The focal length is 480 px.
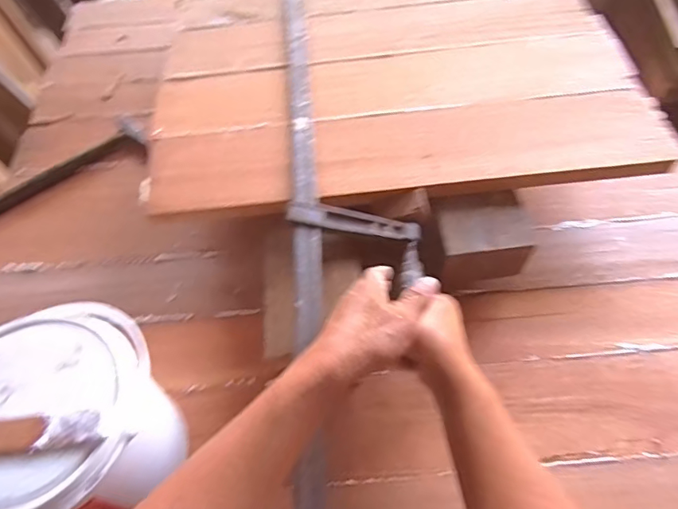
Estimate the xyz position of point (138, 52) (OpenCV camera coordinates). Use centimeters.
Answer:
(-44.4, -44.5, 105.1)

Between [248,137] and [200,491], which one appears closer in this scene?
[200,491]

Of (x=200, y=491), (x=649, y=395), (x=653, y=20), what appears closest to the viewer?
(x=200, y=491)

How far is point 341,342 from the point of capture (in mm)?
398

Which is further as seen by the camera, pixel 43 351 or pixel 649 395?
pixel 649 395

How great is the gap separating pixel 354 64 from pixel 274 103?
5.76 inches

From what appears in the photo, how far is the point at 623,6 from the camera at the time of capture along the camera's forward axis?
2.196m

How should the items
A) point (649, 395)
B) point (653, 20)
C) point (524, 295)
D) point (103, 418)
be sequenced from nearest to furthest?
1. point (103, 418)
2. point (649, 395)
3. point (524, 295)
4. point (653, 20)

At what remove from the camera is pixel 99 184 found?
82.5 cm

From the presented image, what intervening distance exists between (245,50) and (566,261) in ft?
1.986

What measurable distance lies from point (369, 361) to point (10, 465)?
29.3cm

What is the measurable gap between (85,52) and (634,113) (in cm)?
103.8

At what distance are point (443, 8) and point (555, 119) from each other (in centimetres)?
33.9

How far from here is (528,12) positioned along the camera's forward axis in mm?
833

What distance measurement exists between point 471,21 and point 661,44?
166.2 cm

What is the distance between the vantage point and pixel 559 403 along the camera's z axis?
1.948 feet

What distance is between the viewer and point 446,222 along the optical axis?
24.38 inches

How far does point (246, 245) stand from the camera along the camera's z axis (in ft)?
2.315

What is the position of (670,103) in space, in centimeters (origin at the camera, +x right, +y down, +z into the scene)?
(132.8, -60.8, 198.1)

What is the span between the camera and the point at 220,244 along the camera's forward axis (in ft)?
2.365

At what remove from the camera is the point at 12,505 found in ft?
1.167

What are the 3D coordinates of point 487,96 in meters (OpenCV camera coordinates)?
(0.214, -0.228, 0.705)

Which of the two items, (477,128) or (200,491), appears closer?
(200,491)
